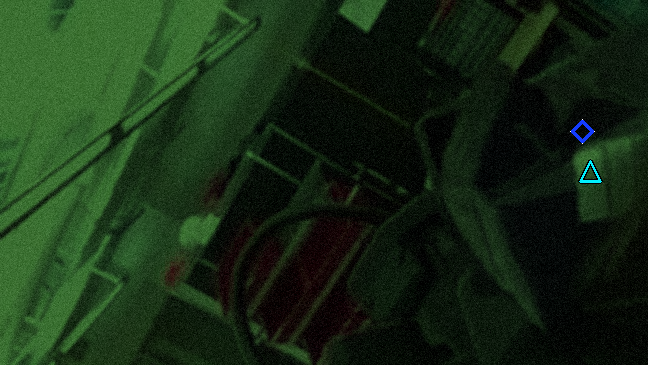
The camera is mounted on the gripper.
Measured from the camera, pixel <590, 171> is 89 millimetres away.
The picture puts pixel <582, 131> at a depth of 96 millimetres.
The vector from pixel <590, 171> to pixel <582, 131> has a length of 8 millimetres.
